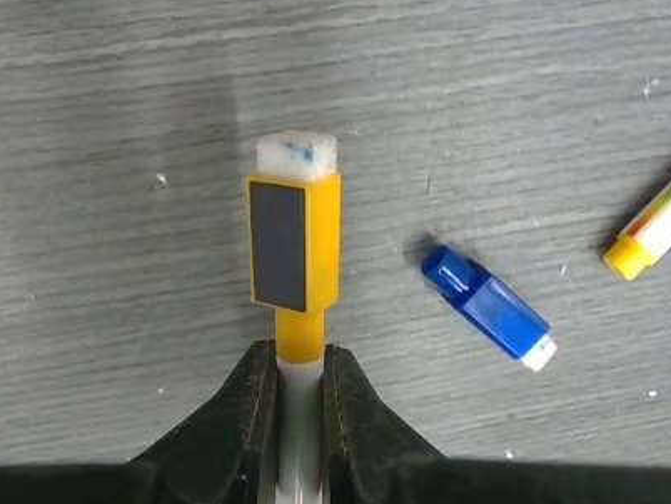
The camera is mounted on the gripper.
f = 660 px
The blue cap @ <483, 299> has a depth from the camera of 15.3 centimeters.
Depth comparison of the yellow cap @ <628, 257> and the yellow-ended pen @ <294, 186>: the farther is the yellow cap.
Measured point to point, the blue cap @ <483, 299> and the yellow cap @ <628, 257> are 3.9 centimeters apart.
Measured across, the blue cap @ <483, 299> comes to 1.2 centimeters.
